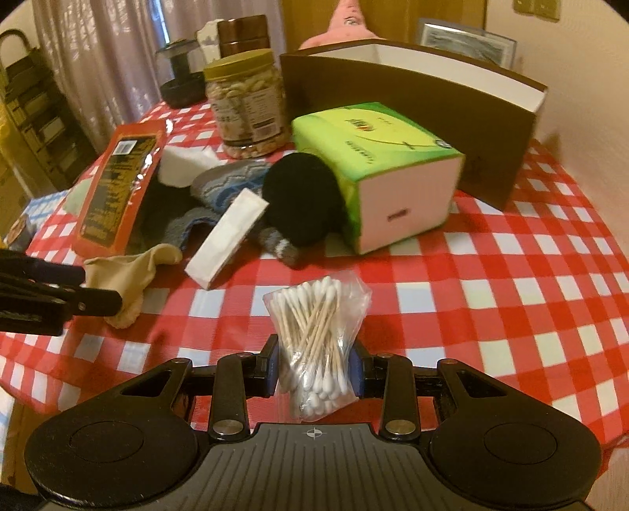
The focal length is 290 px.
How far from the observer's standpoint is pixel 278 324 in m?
0.149

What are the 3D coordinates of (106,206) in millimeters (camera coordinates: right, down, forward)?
(-214, -67, 243)

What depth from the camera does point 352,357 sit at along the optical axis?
12.5 centimetres

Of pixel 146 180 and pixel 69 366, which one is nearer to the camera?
pixel 69 366

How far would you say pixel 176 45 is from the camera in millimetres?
449

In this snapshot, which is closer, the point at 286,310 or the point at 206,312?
the point at 286,310

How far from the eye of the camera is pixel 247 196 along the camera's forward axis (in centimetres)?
23.9

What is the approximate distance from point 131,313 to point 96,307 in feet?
0.200

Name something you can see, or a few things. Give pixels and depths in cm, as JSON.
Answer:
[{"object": "sock", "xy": [130, 271], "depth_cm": 20.7}]

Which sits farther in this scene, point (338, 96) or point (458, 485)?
point (338, 96)

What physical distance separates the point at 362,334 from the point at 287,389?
8.2 cm

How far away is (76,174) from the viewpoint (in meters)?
1.552

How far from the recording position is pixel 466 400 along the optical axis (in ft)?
0.224

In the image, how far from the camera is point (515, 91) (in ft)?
1.052

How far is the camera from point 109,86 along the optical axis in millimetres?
1250

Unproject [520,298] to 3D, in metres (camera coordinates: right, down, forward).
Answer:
(0.170, 0.023, 0.199)

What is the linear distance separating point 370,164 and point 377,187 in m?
0.016

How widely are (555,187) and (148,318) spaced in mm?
505
